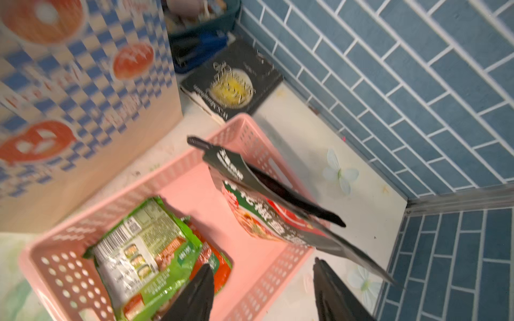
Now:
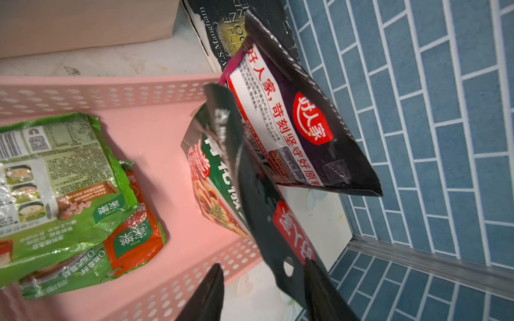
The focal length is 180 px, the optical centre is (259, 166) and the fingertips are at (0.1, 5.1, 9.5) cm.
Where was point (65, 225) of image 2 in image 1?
[164, 273]
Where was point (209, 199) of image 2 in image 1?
[247, 221]
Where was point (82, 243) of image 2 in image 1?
[178, 281]
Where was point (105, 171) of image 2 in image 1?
[175, 229]
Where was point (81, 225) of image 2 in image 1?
[173, 270]
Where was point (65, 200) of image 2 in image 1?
[159, 258]
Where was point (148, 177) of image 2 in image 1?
[203, 222]
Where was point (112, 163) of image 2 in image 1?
[177, 222]
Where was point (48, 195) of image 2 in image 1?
[149, 258]
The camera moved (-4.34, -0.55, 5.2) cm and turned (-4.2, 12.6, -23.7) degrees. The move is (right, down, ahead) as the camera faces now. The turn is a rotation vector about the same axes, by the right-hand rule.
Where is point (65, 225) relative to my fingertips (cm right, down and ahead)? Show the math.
Match in image 1: (164, 273)
Lens distortion: small, but non-square pixels can throw off triangulation
Depth ≈ 19.0 cm
Right of the camera ≈ -20.5 cm
Down from the camera ≈ 5.8 cm
Offset = (right, down, depth) - fingertips = (-20.5, 5.8, 19.0) - (0.1, 5.1, 9.5) = (-20.6, 0.7, 9.5) cm
Between the fingers? no
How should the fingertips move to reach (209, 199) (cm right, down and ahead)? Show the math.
Match in image 1: (247, 221)
Lens distortion: small
With the camera's turn undone = (247, 221) rotated by (4.2, -12.6, 23.7) degrees = (188, 192)
Parallax in x = 188 - 209 = -21 px
Pixels from centre = 188 - 259 = -71 px
Depth = (focal length * move right - pixels from centre * move ahead) / parallax = (180 * (-4.34) - (-71) * 5.2) / (-21) = (-781.2 - (-369.2)) / (-21) = -412 / (-21) = 19.6 cm
Right of the camera ≈ -5.4 cm
Down from the camera ≈ 3.3 cm
Offset = (right, down, depth) - fingertips = (-5.4, 3.3, 19.6) - (0.1, 5.1, 9.5) = (-5.5, -1.8, 10.1) cm
Between the fingers? no
